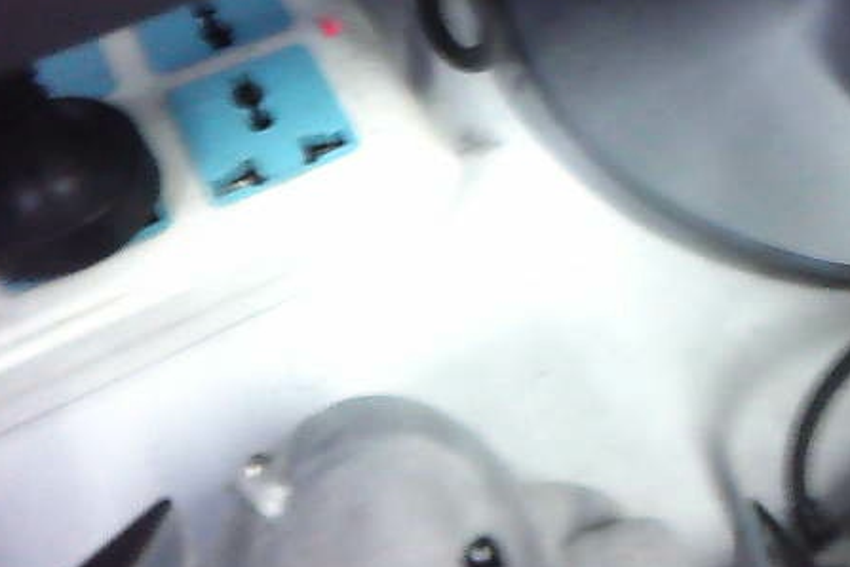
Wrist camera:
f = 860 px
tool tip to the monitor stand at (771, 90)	164 millimetres
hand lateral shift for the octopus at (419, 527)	left: 8 millimetres
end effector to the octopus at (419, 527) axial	17 millimetres
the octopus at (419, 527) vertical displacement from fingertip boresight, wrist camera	down: 24 millimetres
